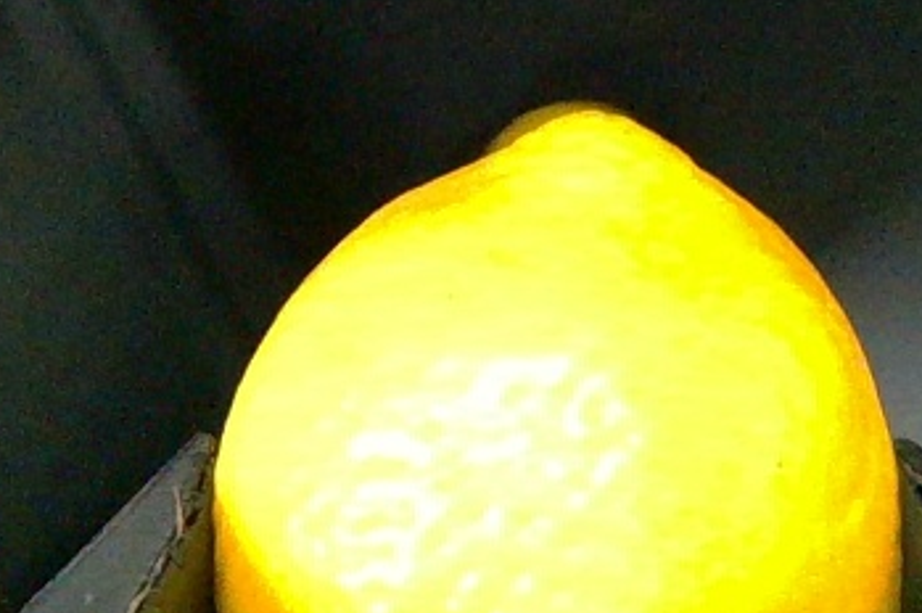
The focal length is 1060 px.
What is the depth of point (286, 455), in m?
0.083
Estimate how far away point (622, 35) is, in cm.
36.2
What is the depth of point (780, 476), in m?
0.079
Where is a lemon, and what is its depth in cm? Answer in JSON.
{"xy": [564, 495], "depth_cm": 7.6}
